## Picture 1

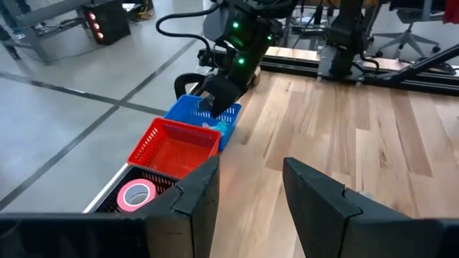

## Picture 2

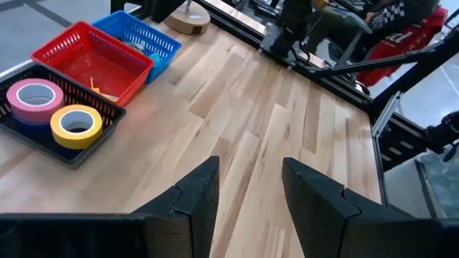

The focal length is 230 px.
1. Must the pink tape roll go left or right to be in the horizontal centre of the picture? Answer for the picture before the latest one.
Right
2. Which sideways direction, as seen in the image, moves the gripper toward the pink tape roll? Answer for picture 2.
Left
